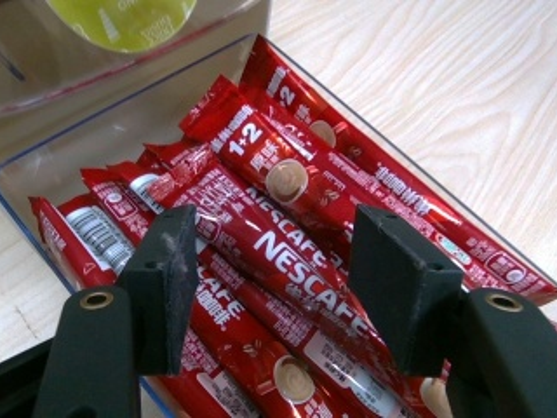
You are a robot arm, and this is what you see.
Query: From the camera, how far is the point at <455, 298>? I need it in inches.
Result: 2.8
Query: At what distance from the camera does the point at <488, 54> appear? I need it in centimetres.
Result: 33.1
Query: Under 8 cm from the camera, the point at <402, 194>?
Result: Nope.
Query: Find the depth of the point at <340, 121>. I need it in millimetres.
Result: 151
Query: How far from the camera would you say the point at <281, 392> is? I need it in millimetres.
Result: 109
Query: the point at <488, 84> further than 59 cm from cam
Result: Nope.
